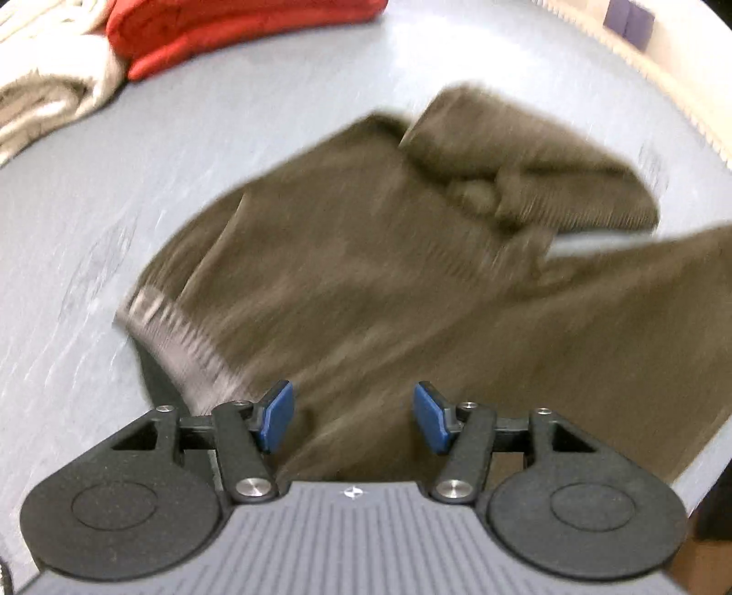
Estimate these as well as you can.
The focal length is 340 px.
### Could you work out the distance between pixel (317, 262) and pixel (432, 169)? (Unit: m)
About 0.139 metres

### Give the depth of pixel (395, 399) relative to the camera. (Unit: m)
About 0.220 metres

### Find the distance between pixel (618, 275) and pixel (83, 164). (Unit: m)
About 0.729 metres

### Camera distance of pixel (408, 381)? (Unit: m)
About 0.228 metres

### Say the depth of pixel (618, 275). (Unit: m)
About 0.259 metres

### Checking: how far is pixel (111, 229) from my camera right now? (Unit: m)
About 0.317 metres

### What depth would a depth sensor at the camera report for pixel (317, 262)? (Unit: m)
About 0.276 metres

### What is the depth value of pixel (432, 169)? (Unit: m)
About 0.297 metres

